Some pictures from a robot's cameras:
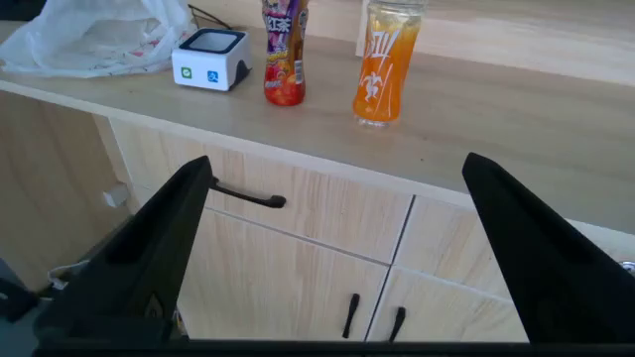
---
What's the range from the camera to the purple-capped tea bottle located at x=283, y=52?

approx. 0.446 metres

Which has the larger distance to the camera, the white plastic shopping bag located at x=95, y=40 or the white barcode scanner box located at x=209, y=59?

the white plastic shopping bag

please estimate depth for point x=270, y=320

approx. 0.730 metres

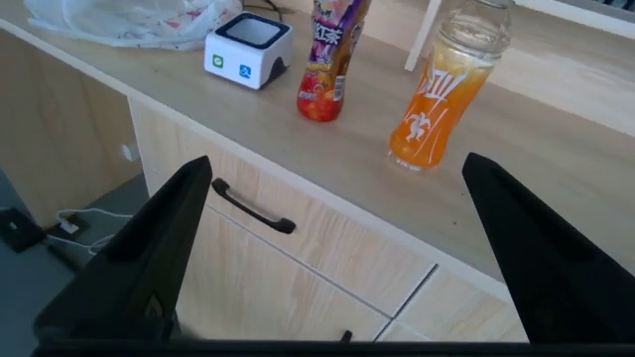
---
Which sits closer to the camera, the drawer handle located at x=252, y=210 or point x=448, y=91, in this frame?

point x=448, y=91

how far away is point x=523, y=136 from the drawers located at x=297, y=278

approx. 0.433 metres

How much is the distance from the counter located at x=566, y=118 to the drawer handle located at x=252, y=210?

approx. 0.599 metres

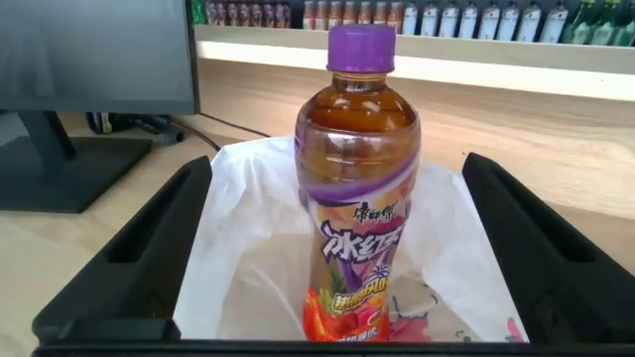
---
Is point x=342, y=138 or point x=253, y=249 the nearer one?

point x=342, y=138

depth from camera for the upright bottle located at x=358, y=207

approx. 0.156 metres

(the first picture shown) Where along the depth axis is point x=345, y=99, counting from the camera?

approx. 0.534 metres

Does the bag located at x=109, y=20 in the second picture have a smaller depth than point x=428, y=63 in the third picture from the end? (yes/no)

yes

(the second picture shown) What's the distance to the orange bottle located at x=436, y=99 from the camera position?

approx. 0.337 metres

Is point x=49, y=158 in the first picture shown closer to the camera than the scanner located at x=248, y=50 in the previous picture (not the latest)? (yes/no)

no

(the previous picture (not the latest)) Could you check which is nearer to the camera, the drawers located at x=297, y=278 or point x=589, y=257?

point x=589, y=257

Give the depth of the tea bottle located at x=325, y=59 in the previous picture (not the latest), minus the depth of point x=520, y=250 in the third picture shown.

0.303 metres

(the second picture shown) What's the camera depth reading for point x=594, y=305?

approx. 0.066 metres

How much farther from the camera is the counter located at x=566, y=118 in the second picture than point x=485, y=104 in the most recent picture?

0.239 metres

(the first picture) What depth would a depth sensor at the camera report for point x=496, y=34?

approx. 0.677 metres

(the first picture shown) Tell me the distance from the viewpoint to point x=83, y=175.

approx. 1.291 metres

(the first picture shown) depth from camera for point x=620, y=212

approx. 0.357 metres

